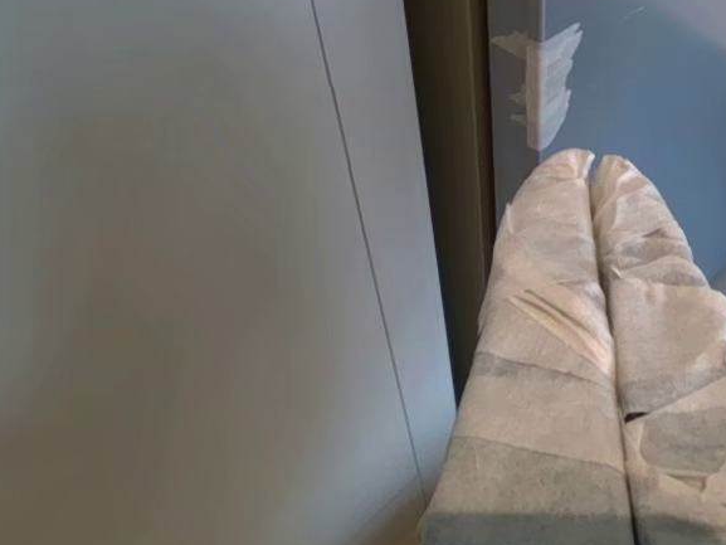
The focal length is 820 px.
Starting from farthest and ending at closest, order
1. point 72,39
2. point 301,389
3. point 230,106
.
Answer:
point 301,389
point 230,106
point 72,39

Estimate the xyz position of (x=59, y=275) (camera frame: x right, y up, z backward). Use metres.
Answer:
(-0.151, 0.000, -0.455)

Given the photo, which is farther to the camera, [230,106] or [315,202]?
[315,202]

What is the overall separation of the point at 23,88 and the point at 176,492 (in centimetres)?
34.4

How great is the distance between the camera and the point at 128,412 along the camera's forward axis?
1.802 feet

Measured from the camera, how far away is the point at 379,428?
0.819m

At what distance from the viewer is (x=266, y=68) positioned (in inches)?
18.58

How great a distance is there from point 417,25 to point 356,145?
0.097 metres

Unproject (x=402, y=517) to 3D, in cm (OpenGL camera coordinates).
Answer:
(4.7, -28.2, -98.2)

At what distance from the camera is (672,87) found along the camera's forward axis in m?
0.673

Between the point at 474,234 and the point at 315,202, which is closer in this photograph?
the point at 315,202

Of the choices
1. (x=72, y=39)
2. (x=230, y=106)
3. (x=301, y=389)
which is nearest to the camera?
(x=72, y=39)

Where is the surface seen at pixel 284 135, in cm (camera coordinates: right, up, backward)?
(-4.6, 8.3, -51.2)

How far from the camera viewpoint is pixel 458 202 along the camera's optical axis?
697 mm

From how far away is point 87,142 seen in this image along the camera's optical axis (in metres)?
0.421

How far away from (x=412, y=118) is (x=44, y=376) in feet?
0.927

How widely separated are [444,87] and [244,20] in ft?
0.651

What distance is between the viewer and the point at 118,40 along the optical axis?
40.3cm

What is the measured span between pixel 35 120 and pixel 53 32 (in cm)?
4.1

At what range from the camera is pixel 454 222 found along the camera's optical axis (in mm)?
721

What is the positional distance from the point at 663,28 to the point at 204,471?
478 mm

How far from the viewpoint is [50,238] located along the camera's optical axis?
1.438ft

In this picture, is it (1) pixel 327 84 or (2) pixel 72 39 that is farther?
(1) pixel 327 84
